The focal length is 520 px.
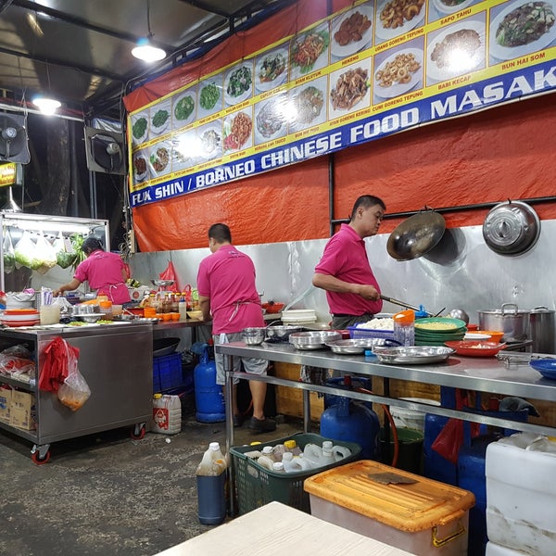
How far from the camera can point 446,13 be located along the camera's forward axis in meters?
3.97

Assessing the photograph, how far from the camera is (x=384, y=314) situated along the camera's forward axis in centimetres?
350

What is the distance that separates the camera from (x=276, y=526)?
3.76 ft

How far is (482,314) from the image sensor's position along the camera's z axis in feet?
11.4

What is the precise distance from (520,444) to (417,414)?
1.50 m

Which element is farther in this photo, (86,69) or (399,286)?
(86,69)

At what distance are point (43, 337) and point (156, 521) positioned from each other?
167 cm

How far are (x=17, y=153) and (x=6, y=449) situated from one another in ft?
13.7

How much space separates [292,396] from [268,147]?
2.62 meters

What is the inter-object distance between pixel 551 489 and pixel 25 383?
3661 millimetres

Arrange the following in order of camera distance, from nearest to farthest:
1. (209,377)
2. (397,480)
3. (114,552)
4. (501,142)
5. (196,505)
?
1. (397,480)
2. (114,552)
3. (196,505)
4. (501,142)
5. (209,377)

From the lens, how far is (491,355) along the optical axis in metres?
2.33

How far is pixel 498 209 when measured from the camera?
385 centimetres

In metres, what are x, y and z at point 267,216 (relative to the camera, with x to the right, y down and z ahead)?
(-0.12, -0.70, 5.83)

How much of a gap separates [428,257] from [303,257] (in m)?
1.47

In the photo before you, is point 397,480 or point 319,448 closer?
point 397,480

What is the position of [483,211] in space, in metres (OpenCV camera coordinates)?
(1.61, -0.52, 4.04)

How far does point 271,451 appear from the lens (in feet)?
9.43

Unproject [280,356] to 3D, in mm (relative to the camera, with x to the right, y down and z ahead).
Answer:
(12, 399, 2629)

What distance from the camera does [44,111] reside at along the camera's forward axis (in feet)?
25.3

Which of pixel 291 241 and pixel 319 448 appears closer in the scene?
pixel 319 448

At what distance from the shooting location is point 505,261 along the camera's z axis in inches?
152

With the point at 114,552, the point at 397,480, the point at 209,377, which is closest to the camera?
the point at 397,480
